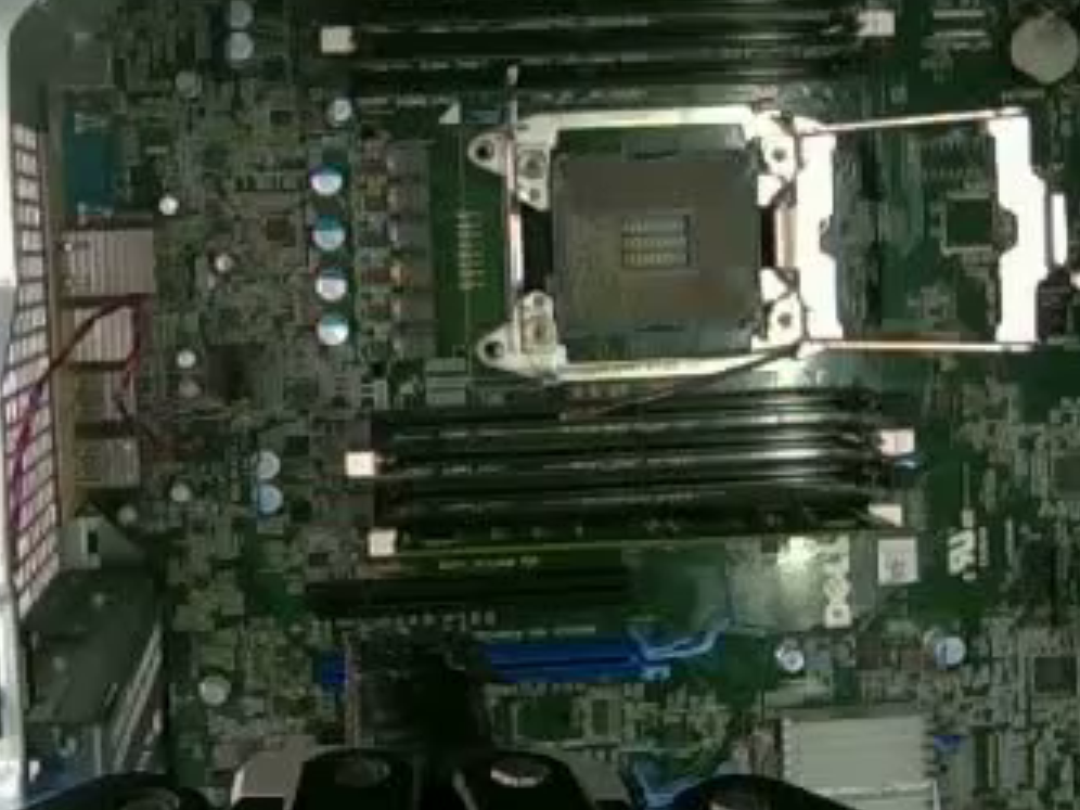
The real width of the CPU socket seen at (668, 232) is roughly 67 millimetres.
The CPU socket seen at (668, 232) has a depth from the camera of 360 millimetres.
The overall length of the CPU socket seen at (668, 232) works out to 139 millimetres.
